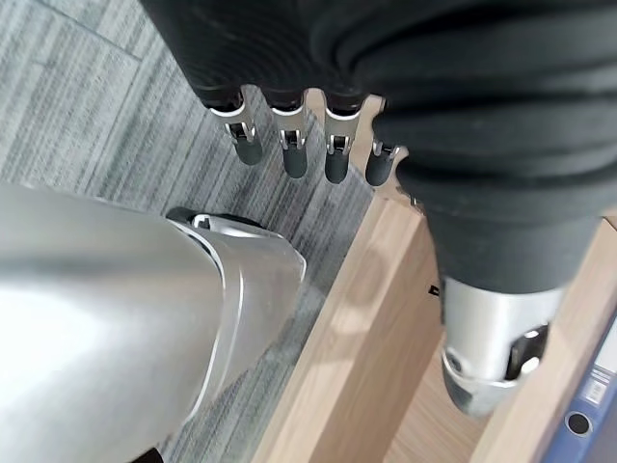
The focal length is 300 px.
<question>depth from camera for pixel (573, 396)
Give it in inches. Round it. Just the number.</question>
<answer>15</answer>
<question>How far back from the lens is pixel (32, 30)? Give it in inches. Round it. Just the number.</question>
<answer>17</answer>
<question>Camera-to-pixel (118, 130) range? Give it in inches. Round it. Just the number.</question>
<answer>20</answer>
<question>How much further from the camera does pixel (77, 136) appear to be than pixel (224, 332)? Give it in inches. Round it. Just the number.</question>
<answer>13</answer>
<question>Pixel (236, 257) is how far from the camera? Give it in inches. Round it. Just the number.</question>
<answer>7</answer>
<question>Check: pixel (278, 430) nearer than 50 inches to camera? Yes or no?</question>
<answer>yes</answer>
